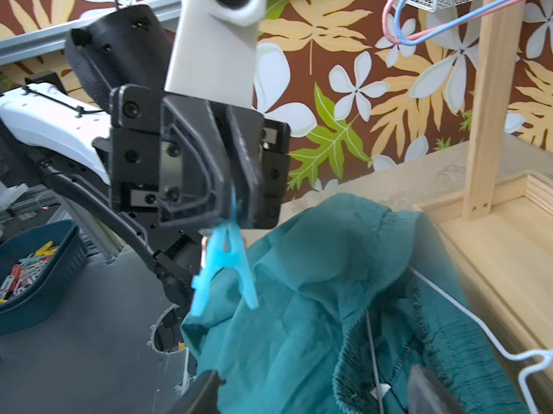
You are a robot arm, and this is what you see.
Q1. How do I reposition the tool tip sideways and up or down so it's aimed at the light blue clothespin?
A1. Left: 38 millimetres, up: 26 millimetres.

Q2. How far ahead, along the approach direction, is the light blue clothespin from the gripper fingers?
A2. About 46 millimetres.

